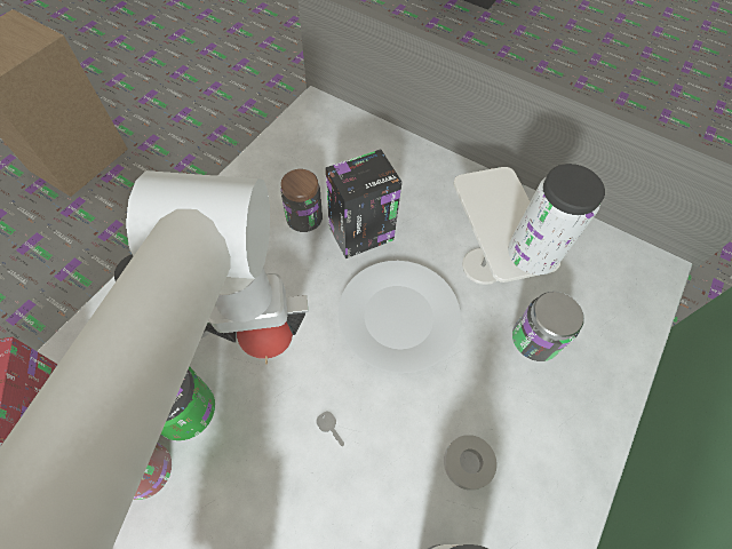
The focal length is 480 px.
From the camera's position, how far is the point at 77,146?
1.772m

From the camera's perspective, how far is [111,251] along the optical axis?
5.724 feet

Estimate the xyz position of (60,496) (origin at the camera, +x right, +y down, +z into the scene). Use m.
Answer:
(-0.122, 0.089, 0.193)

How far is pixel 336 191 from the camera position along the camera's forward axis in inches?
28.08

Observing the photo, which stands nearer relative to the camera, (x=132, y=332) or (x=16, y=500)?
(x=16, y=500)

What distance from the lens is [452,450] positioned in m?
0.666

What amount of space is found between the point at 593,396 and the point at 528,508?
196 mm

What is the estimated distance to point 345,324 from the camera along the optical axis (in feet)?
2.488

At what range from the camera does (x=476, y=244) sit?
33.69 inches

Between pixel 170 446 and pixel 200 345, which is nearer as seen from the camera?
pixel 170 446

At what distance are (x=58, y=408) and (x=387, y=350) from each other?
1.832ft

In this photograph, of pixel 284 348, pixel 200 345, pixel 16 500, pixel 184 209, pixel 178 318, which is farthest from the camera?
pixel 200 345

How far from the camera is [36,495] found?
0.621 ft

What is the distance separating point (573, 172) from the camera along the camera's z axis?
55.7 cm

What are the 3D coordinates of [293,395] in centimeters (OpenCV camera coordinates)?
(-10.8, 17.9, 71.6)

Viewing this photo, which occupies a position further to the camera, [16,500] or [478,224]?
[478,224]

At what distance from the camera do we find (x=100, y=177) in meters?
1.907

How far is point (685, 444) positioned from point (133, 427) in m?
0.802

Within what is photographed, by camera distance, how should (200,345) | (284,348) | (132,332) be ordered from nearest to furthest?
1. (132,332)
2. (284,348)
3. (200,345)

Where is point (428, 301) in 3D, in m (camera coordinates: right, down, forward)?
(0.103, 0.044, 0.793)

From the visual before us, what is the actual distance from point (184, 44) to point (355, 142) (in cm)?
180.8

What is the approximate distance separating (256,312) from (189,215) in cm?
17.5

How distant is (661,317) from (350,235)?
53.1 centimetres
